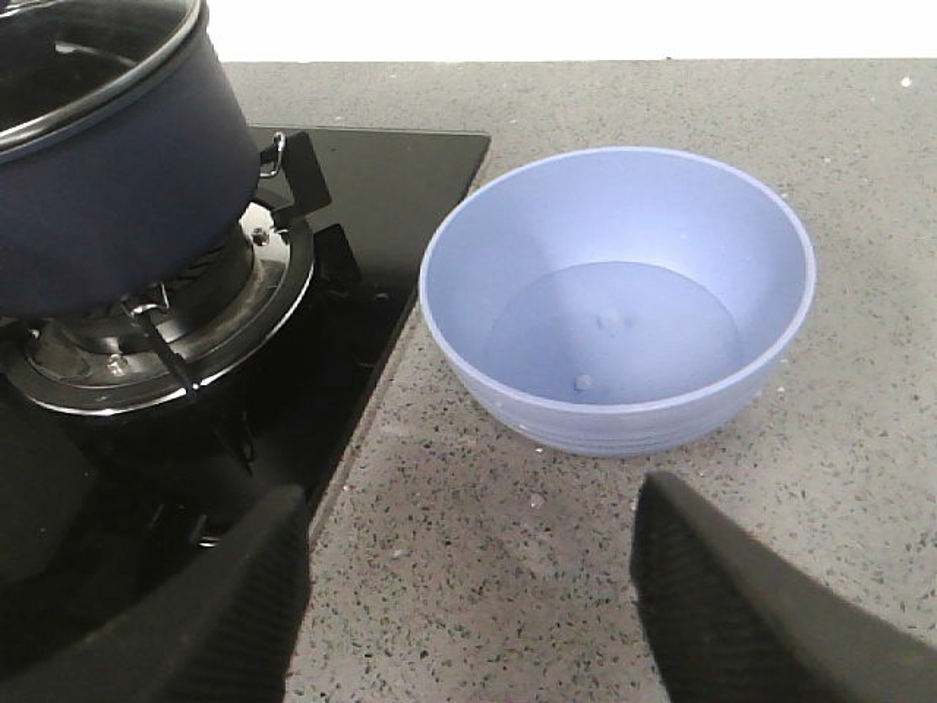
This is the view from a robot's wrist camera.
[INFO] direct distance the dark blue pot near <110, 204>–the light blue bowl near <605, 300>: 22 cm
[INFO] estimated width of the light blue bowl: 14 cm
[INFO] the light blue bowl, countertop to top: 7 cm
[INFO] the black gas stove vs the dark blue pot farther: the black gas stove
